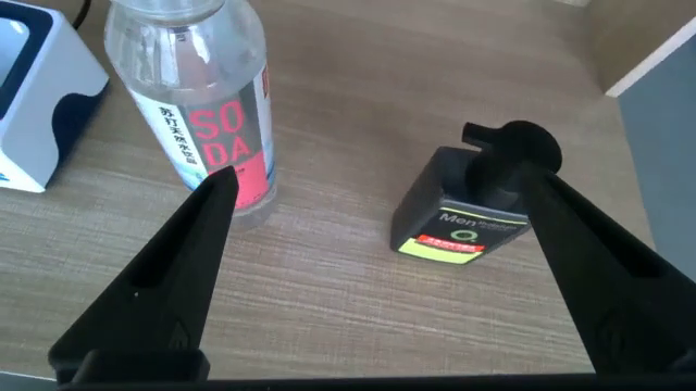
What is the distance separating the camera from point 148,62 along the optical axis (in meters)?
0.143

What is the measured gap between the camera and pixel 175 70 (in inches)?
5.71

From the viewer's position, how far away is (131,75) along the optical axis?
14.5 centimetres

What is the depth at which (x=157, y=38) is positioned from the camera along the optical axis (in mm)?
138
